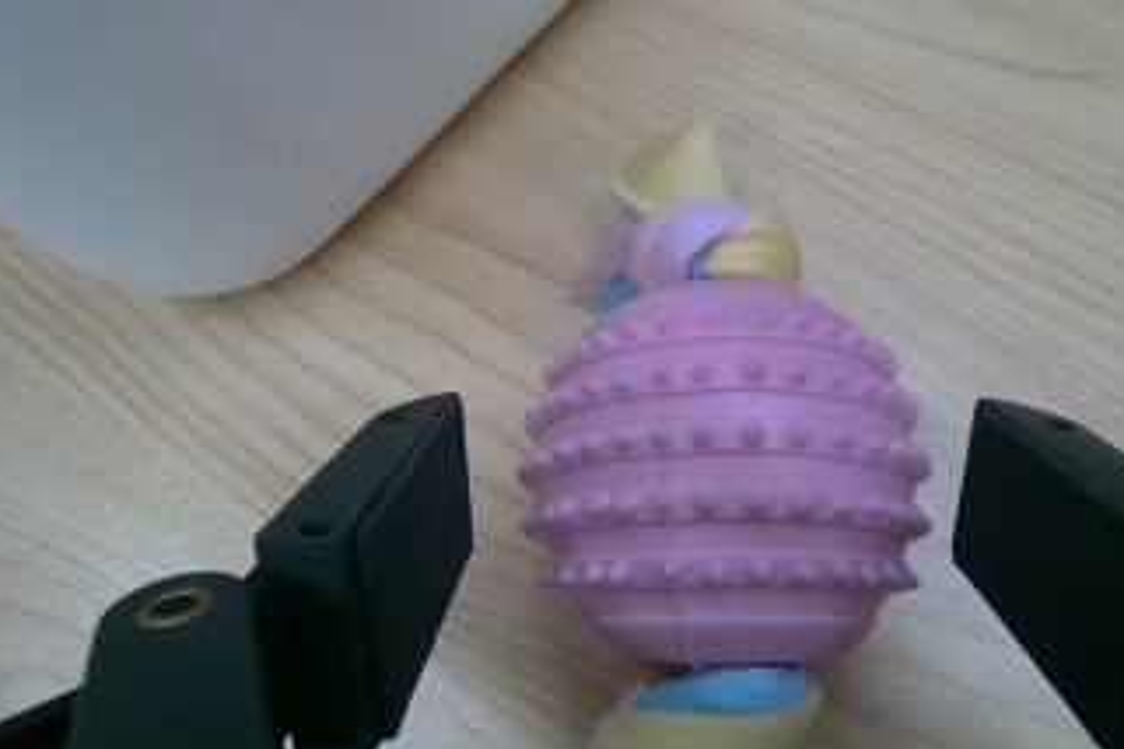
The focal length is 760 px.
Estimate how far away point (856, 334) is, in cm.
8.6
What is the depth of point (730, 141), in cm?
16.6
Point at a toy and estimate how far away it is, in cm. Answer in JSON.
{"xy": [726, 467], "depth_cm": 7.7}
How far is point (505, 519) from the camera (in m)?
0.139
